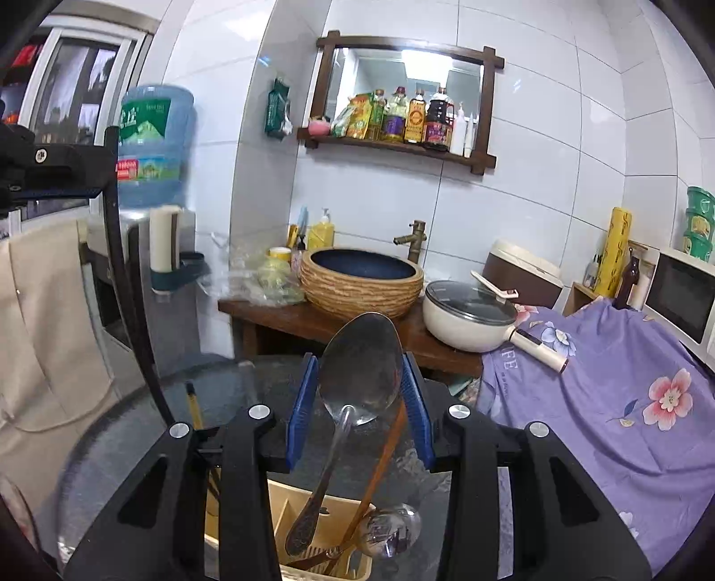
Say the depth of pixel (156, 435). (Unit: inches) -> 11.8 in
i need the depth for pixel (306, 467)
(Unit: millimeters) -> 333 mm
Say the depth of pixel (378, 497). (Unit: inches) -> 11.7 in
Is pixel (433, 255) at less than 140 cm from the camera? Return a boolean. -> true
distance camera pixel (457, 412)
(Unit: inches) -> 2.9 in
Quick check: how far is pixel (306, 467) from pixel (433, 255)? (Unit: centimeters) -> 90.7 cm
